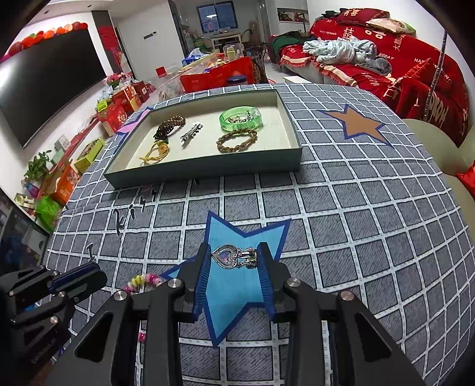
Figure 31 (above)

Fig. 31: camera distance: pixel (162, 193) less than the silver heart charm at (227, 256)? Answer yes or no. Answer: no
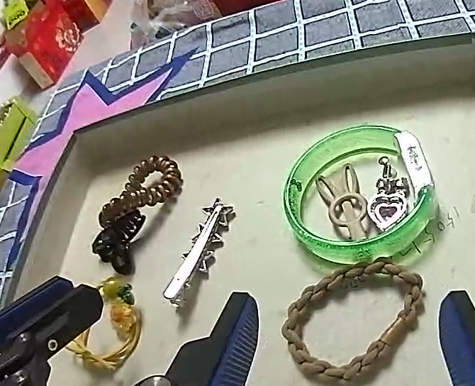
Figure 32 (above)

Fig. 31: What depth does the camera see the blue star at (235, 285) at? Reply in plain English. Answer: About 14.9 cm from the camera.
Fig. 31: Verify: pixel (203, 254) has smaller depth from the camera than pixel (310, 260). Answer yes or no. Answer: yes
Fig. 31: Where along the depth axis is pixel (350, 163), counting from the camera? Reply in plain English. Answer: It's 20.9 cm away.
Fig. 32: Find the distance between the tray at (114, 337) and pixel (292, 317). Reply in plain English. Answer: Roughly 10.8 cm in a straight line.
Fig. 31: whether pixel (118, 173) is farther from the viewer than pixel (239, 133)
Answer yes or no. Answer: no
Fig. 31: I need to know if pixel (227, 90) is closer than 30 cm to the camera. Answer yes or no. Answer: no
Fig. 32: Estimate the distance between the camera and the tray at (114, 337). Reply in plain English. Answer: Close to 23.0 cm.
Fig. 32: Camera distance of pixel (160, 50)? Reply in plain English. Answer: 41.2 cm from the camera.
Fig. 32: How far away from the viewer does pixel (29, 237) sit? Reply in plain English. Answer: About 27.3 cm from the camera.
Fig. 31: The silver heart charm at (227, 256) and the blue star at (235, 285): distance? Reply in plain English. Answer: They're about 4.4 cm apart.
